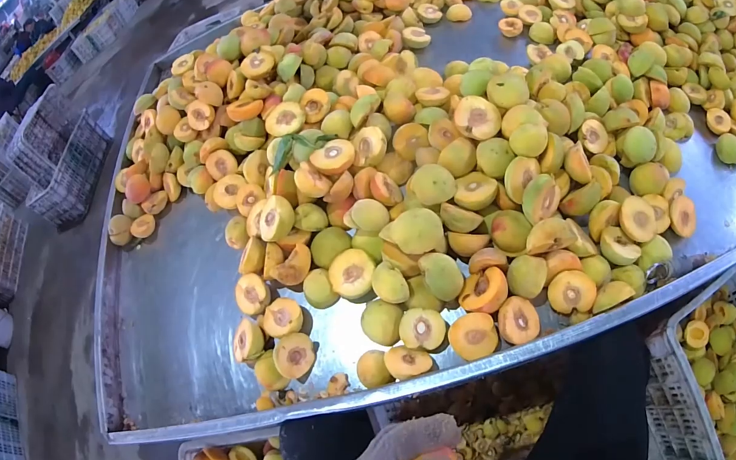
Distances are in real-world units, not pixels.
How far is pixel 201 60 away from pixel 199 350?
579 mm

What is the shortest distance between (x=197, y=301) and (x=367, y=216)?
36.2cm

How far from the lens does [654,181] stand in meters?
0.45

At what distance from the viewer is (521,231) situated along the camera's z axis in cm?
46.8

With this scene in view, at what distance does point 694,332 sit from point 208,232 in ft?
3.35

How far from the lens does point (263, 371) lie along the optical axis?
0.50 m

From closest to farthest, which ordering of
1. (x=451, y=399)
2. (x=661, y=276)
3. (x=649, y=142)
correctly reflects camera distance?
(x=661, y=276)
(x=649, y=142)
(x=451, y=399)

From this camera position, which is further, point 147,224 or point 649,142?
point 147,224

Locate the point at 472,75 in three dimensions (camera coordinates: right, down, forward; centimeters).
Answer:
(16.9, -26.5, 57.8)

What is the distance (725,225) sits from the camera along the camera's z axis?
423 mm

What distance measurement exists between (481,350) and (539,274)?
12.3cm

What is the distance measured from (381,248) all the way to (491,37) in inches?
22.53

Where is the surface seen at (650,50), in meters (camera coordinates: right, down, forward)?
(0.528, -0.364, 0.507)

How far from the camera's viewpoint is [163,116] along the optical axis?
0.70 meters

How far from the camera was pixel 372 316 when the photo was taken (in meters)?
0.50

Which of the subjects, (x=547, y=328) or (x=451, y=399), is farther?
(x=451, y=399)

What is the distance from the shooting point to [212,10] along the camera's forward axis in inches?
83.44

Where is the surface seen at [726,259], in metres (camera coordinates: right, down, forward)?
(0.527, 0.041, 0.361)

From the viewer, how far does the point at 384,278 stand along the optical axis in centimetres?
48.6

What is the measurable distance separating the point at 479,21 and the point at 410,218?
0.60m

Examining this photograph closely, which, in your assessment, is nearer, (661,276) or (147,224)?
(661,276)

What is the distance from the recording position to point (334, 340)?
53.2cm

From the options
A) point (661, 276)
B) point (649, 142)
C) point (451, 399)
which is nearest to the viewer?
point (661, 276)
